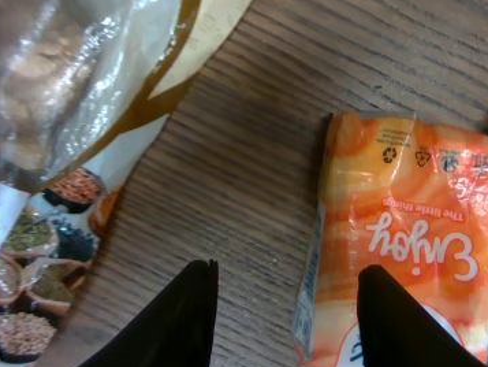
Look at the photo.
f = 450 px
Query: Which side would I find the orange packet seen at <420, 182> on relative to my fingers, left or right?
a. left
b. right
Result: b.
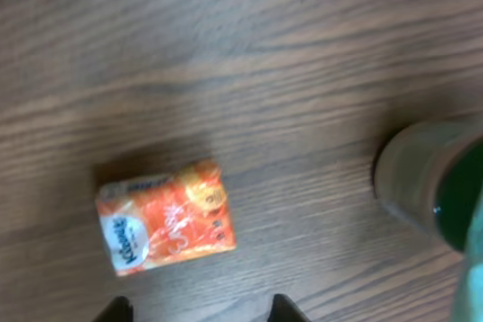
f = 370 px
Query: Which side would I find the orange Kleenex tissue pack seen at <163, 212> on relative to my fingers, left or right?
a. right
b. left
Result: b.
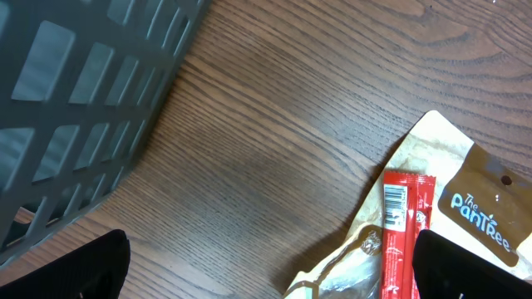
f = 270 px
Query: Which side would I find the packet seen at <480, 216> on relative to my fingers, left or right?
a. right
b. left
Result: a.
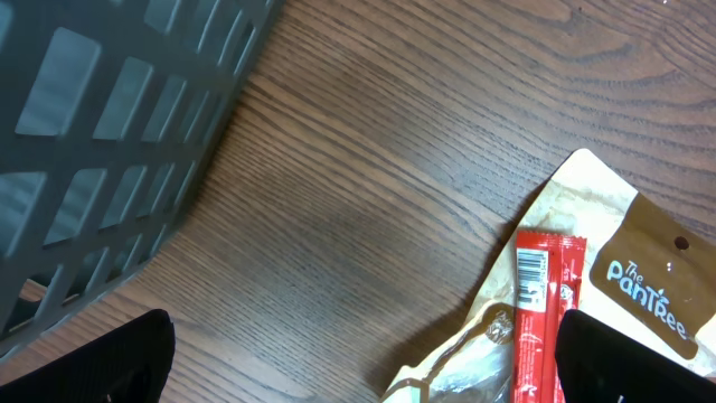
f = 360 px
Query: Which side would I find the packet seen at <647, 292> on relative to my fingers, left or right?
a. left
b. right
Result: b.
